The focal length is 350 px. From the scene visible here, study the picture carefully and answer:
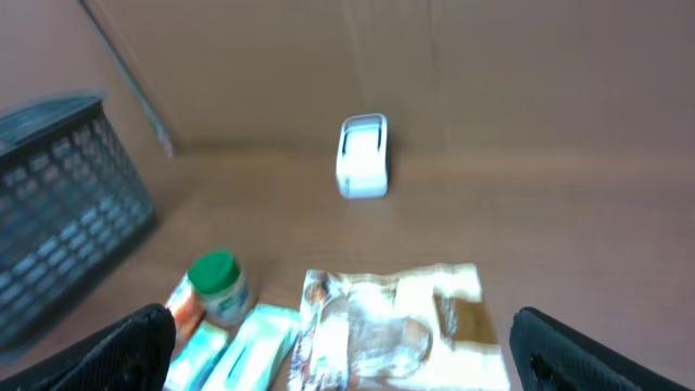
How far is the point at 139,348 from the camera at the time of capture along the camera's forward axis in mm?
80

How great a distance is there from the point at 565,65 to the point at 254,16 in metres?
0.541

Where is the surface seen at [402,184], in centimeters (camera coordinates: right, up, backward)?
(10.5, 1.8, -64.0)

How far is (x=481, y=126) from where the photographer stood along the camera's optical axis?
62.6 centimetres

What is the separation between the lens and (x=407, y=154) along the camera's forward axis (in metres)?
0.713

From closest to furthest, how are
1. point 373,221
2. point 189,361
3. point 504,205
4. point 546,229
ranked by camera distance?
1. point 189,361
2. point 546,229
3. point 504,205
4. point 373,221

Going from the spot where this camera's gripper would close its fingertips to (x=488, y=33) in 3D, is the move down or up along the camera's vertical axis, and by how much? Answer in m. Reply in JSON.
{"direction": "up", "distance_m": 0.277}

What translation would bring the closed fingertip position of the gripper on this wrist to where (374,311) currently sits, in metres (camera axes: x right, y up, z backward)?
(0.036, -0.105, -0.326)

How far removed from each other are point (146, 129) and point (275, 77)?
539 mm

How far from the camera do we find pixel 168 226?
731 mm

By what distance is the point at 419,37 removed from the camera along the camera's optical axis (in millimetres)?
571

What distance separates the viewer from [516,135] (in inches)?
24.06

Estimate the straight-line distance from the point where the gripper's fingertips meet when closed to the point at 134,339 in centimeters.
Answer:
5.0

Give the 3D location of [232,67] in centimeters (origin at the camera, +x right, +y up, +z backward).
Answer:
(-24.4, 27.7, -77.1)

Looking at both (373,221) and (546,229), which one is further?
(373,221)

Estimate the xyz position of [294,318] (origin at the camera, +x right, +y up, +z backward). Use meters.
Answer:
(-0.064, -0.161, -0.455)

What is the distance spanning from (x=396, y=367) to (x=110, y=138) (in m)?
0.589

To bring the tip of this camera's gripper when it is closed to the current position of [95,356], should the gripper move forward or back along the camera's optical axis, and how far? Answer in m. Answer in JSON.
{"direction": "back", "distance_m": 0.028}

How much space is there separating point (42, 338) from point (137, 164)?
0.601 m

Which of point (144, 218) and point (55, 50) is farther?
point (55, 50)

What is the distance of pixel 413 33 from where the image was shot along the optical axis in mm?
571

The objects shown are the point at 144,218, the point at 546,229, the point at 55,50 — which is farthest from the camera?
the point at 55,50

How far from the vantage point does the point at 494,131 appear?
62.3 cm

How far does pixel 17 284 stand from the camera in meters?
0.517

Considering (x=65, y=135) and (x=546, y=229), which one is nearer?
(x=546, y=229)

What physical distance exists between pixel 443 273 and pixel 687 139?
420 mm

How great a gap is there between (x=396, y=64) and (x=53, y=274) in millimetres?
664
